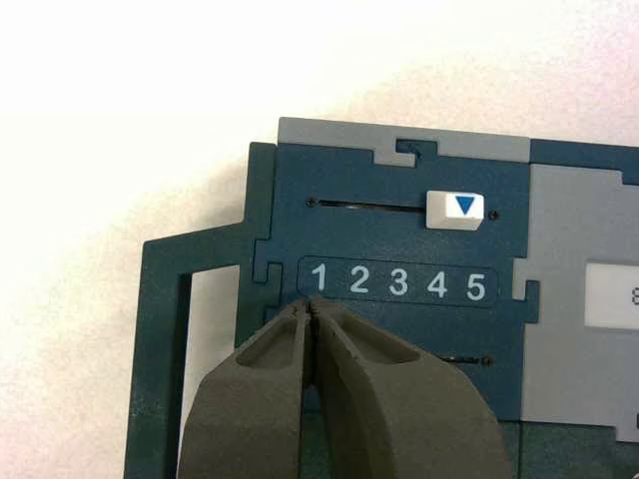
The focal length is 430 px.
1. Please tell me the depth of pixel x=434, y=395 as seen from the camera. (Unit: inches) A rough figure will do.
3 inches, roughly.
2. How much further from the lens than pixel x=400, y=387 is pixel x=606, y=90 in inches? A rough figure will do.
by 8 inches
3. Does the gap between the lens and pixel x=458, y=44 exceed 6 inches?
yes
